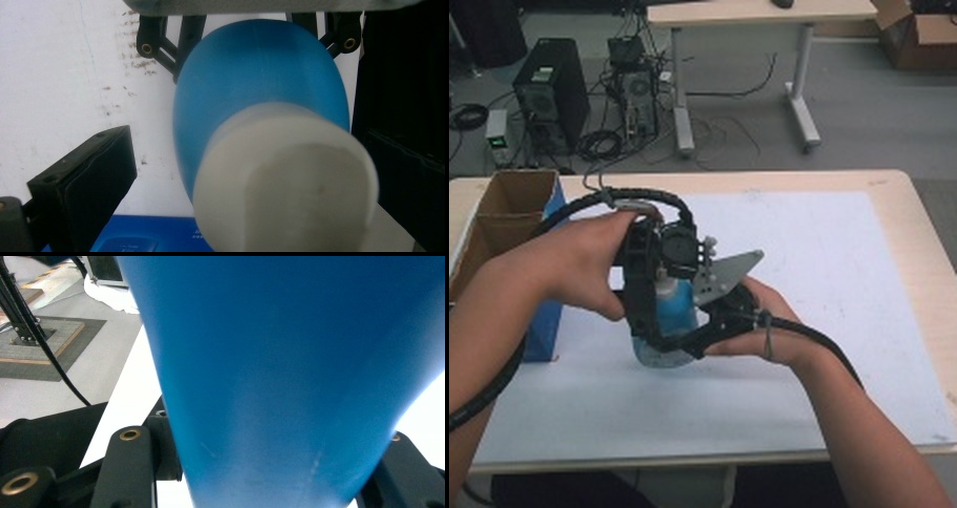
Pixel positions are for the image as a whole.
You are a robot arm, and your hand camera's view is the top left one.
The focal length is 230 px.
**how much farther is the surface at (416, 120) compared to the surface at (75, 63)
[A] 136 mm
[B] 64 mm
[C] 93 mm
[D] 44 mm**
[C]

**Who's farther from the camera here, the surface at (94, 224) or the surface at (346, 49)?
[A] the surface at (94, 224)
[B] the surface at (346, 49)**
[B]

**Which is farther away in this picture, the surface at (123, 51) or the surface at (138, 204)?
[A] the surface at (138, 204)
[B] the surface at (123, 51)**
[A]

**Compute the depth of the surface at (384, 172) in camera coordinates.
[A] 78 mm
[B] 38 mm**
[A]

**So how far is the surface at (384, 172) from the surface at (75, 63)?
[A] 532 mm
[B] 312 mm
[C] 906 mm**
[B]

**I'm wondering how far the surface at (416, 120) is from the surface at (123, 51).
[A] 291 mm
[B] 442 mm**
[B]

**How far does the surface at (94, 224) sit from the surface at (138, 204)?
[A] 275 mm
[B] 758 mm
[C] 456 mm
[D] 1260 mm**
[A]

